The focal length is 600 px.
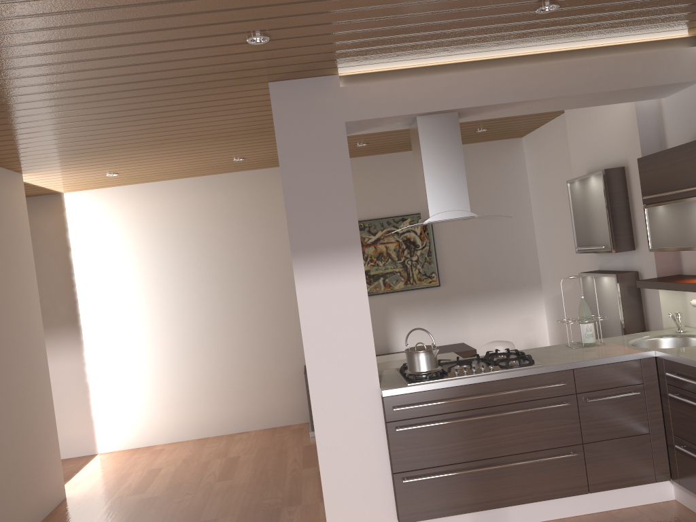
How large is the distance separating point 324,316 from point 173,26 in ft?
5.54

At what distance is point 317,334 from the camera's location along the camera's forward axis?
3408 millimetres

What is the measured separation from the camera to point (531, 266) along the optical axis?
6495mm

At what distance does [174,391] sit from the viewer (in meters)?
6.24

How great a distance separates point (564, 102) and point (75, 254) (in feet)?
16.1

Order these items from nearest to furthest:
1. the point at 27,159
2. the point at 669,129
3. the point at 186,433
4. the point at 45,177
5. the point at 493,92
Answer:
the point at 493,92 < the point at 669,129 < the point at 27,159 < the point at 45,177 < the point at 186,433

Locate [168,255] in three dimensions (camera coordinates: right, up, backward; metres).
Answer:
(-1.85, 0.06, -6.24)

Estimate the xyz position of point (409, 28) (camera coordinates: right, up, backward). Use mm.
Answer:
(291, 1098, -2852)

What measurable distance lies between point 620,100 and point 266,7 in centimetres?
253

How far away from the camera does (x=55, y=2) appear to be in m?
2.14

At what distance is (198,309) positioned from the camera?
626 cm

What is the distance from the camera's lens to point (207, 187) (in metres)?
6.27

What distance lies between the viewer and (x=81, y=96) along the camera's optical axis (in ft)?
10.5

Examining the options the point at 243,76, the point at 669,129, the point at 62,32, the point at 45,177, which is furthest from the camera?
the point at 45,177

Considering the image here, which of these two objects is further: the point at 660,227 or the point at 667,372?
the point at 660,227

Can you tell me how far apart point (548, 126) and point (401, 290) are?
2193mm

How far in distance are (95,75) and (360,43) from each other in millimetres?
1295

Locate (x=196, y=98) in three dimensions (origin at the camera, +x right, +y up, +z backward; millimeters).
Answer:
(-880, 948, -3509)

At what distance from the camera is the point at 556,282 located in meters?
6.11

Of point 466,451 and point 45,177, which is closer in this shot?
point 466,451

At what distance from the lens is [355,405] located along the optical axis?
11.2 feet

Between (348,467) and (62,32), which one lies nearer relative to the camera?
(62,32)

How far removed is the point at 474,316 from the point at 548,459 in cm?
313
